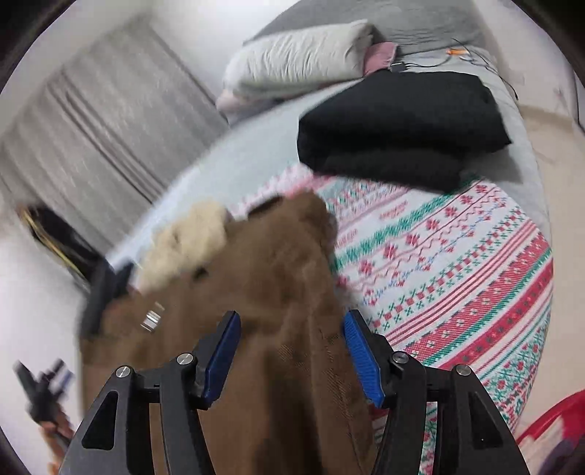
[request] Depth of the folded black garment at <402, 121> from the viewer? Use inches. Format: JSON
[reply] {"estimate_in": 8.8}
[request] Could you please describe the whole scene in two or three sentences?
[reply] A brown piece of cloth lies spread out in front of dark gripper fingers, on what looks like a bed with a colourful patterned cover. A folded black item rests further back, with pale pillow-like bundles beyond it. The left side of the view is blurred and greyish.
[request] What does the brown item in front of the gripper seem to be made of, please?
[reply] It seems to be made of soft fabric.
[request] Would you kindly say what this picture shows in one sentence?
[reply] The picture shows a gripper's dark fingers over brown cloth on a patterned cover, with a folded black item behind it.
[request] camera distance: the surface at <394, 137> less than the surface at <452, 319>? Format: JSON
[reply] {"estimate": false}
